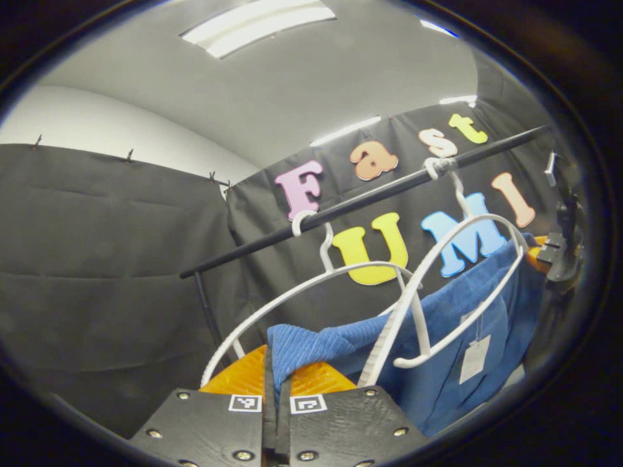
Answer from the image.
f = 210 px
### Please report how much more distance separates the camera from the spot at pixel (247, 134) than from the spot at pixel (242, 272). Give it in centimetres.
approximately 119.0 centimetres

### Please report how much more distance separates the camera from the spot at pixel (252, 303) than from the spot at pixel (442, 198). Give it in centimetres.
approximately 16.0 centimetres

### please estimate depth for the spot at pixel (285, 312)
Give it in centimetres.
approximately 90.2 centimetres

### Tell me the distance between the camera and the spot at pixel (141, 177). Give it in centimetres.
approximately 79.2 centimetres

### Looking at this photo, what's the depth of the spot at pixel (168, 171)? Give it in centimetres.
approximately 99.8 centimetres

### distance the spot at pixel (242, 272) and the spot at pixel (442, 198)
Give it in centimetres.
approximately 108.9 centimetres

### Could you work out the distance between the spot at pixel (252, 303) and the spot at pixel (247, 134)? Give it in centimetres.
approximately 226.4 centimetres

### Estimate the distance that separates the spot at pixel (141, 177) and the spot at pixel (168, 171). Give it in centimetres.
approximately 22.7 centimetres

